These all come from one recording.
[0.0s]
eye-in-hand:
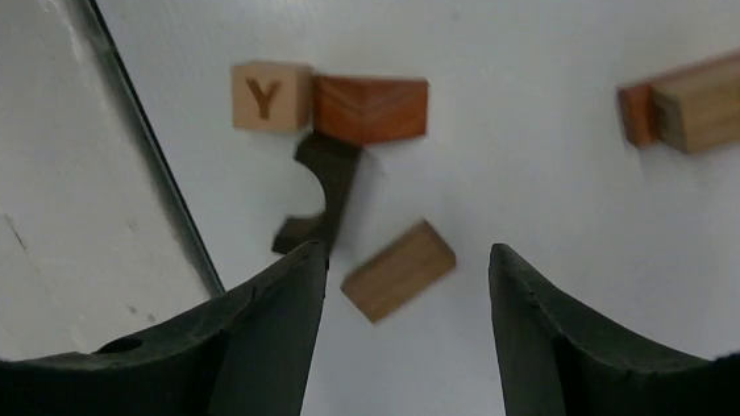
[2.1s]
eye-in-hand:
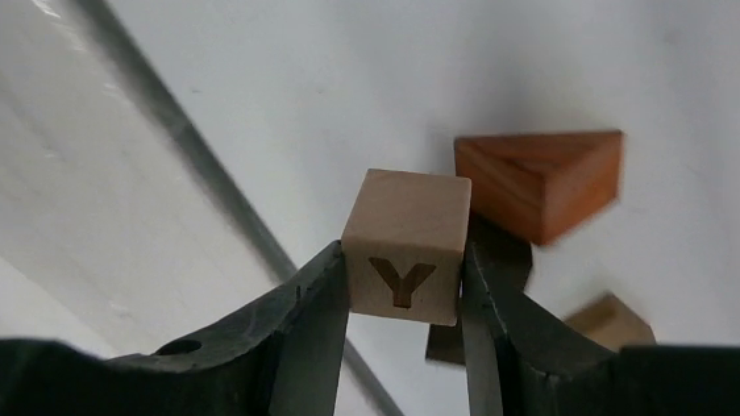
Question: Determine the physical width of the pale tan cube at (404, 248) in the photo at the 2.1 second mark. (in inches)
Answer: 1.2

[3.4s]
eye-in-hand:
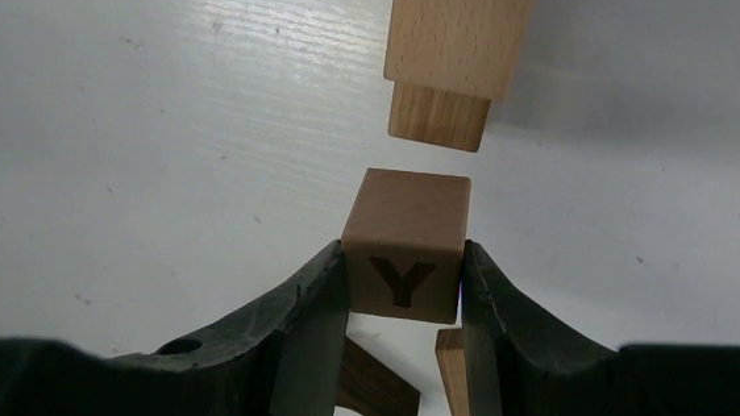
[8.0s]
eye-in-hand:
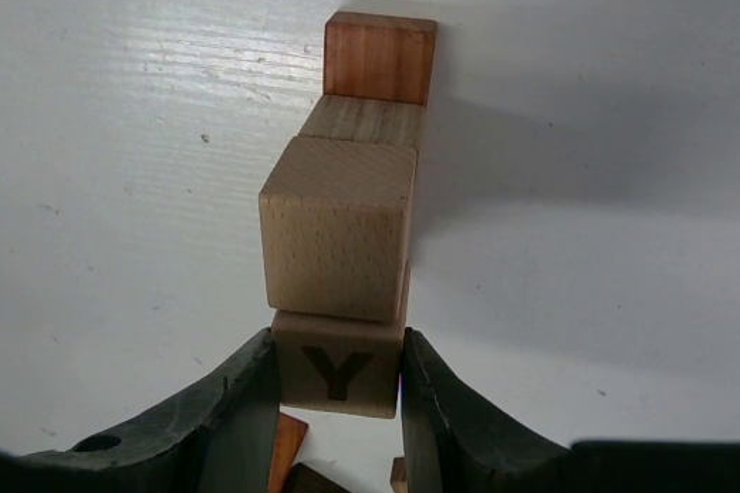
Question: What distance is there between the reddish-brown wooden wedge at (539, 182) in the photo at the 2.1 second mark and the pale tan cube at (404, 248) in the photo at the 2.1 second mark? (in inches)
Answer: 2.5

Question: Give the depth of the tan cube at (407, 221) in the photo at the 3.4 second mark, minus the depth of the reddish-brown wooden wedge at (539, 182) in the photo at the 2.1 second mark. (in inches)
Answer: -1.4

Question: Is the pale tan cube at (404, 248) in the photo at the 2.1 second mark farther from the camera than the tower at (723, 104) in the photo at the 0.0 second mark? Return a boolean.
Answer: False

